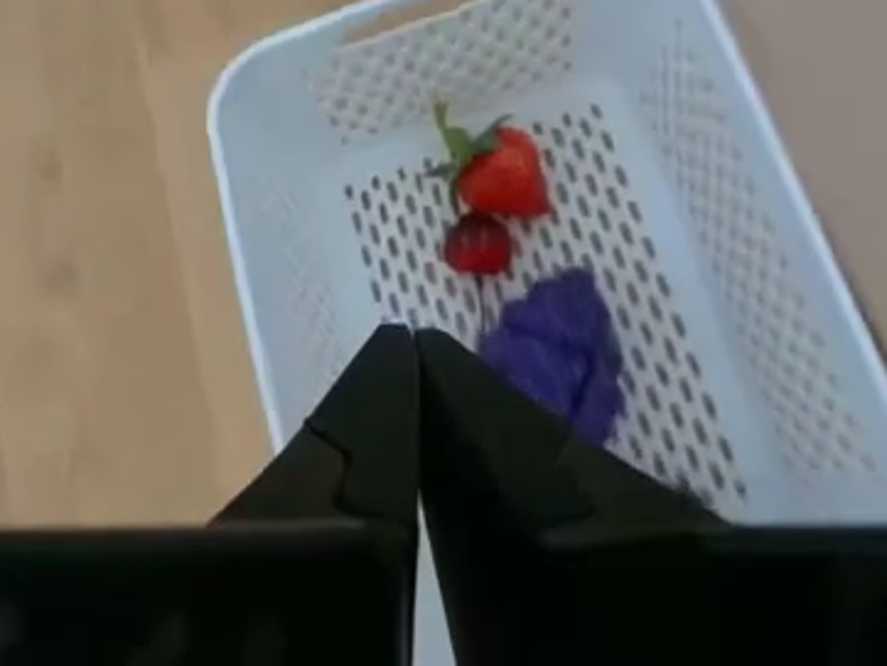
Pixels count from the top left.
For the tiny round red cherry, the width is 2.3 cm.
